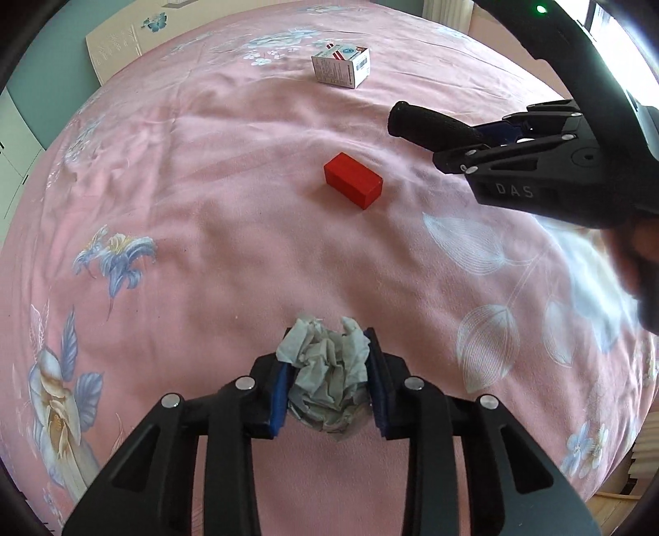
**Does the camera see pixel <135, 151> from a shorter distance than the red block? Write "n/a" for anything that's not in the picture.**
no

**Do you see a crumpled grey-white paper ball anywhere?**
yes

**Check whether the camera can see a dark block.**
no

